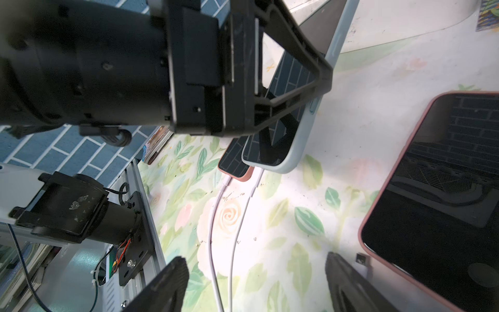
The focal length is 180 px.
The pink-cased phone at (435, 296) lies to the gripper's right.
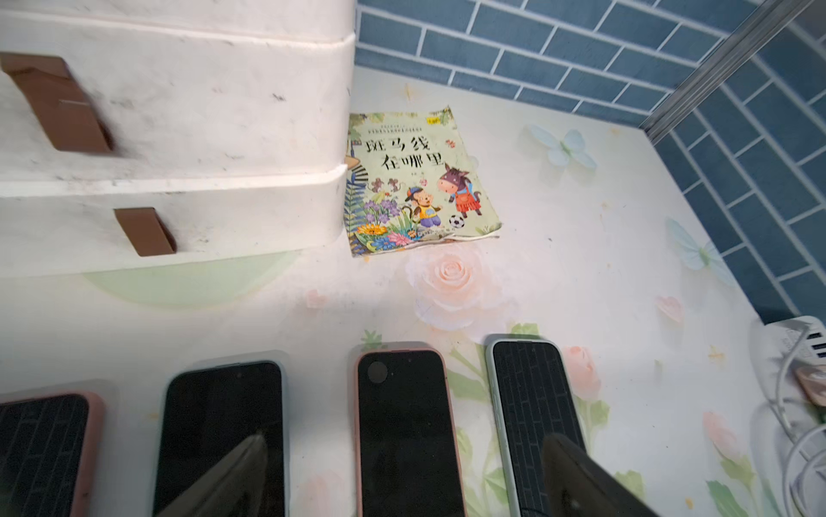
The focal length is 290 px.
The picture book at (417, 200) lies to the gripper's right.
